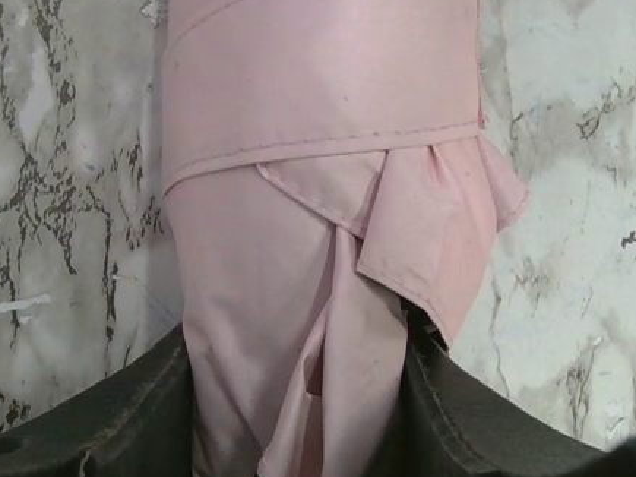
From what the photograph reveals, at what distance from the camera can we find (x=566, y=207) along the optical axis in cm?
21.8

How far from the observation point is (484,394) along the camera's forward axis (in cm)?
9.4

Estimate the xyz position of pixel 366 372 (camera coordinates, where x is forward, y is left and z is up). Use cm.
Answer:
(10.2, -0.8, -2.2)

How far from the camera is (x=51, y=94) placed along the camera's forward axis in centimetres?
13.8

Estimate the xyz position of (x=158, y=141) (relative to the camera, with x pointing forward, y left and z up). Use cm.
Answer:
(14.9, 3.7, 2.3)

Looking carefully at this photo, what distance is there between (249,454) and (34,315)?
0.195 ft

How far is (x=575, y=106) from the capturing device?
0.722 ft

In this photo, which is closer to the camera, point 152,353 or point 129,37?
point 152,353

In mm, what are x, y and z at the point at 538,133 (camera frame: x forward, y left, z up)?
(211, -74, 35)

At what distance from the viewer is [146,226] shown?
0.148 meters

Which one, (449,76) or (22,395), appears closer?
(449,76)

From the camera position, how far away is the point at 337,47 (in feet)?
0.337

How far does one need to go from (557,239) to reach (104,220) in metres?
0.149

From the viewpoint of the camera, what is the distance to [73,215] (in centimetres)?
14.0

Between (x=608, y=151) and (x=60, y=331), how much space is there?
0.634 feet

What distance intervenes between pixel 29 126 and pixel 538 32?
6.35 inches

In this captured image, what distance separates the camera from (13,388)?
13.4 cm

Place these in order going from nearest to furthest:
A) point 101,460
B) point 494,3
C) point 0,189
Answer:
point 101,460 < point 0,189 < point 494,3

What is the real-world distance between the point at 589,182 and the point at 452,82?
135mm

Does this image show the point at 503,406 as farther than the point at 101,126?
No

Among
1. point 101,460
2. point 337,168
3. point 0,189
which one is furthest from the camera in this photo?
point 0,189

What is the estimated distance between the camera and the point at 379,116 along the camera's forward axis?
0.104m

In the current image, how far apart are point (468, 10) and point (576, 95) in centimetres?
12.4
